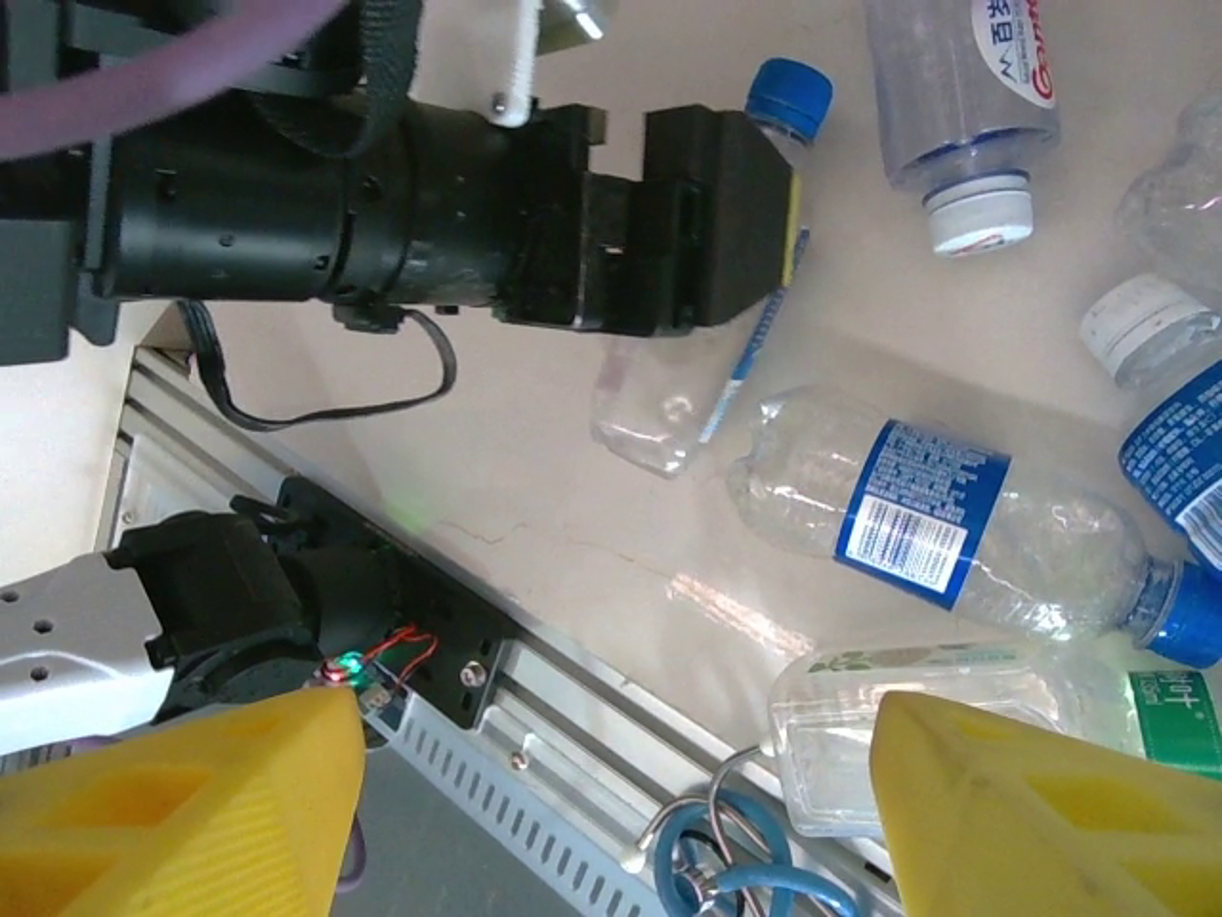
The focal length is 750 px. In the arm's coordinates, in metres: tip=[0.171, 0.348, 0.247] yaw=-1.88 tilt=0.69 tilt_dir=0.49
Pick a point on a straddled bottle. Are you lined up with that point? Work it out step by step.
Straddled bottle: pixel (695, 390)
Spot straight below the gripper: (890, 559)
Error right in the image ≈ -0.094 m
Error up in the image ≈ 0.063 m
Image right, in the arm's axes = (cos(yaw), sin(yaw)) = (cos(-1.88), sin(-1.88)) = (-0.304, -0.953)
Image up, in the arm's axes = (-sin(yaw), cos(yaw)) = (0.953, -0.304)
Move = error right × image right + error up × image up = -0.094 × (-0.304, -0.953) + 0.063 × (0.953, -0.304) = (0.089, 0.070) m
Goal = tip + move = (0.171, 0.348) + (0.089, 0.070) = (0.260, 0.418) m
Length of the move = √(0.089² + 0.070²) = 0.113 m
Lined up (within 0.02 m)? 0.113 ≥ 0.02, so no
